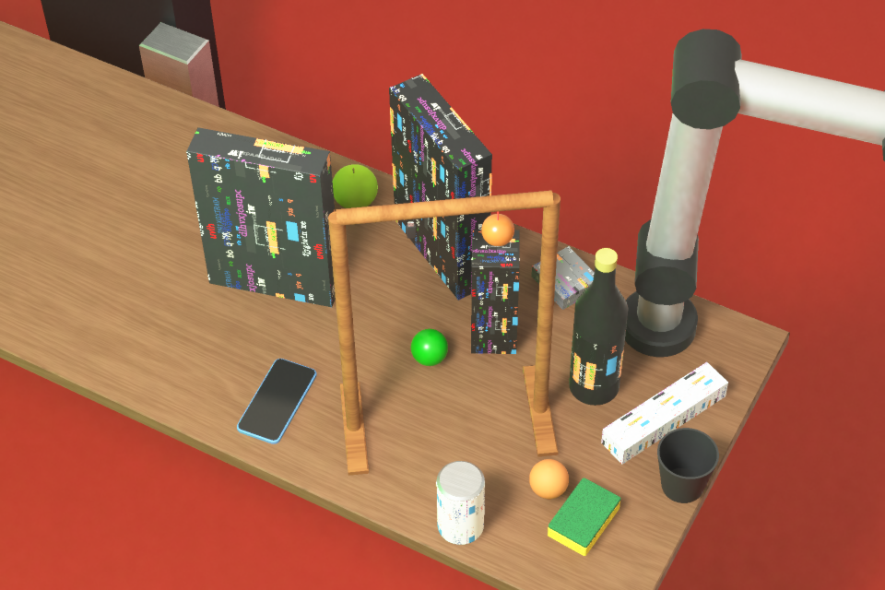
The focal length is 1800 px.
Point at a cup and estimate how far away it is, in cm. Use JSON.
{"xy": [686, 464], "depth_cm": 261.0}
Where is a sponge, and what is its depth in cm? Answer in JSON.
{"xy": [584, 516], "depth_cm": 253.8}
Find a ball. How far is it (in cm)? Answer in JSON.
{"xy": [548, 478], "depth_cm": 255.0}
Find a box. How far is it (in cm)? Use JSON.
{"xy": [438, 172], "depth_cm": 266.2}
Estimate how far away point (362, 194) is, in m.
2.897
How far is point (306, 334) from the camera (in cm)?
278.3
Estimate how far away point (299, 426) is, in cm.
267.5
